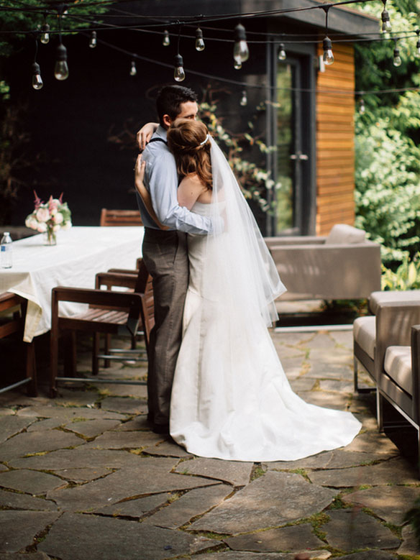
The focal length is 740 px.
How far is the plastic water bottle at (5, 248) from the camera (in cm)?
560.2
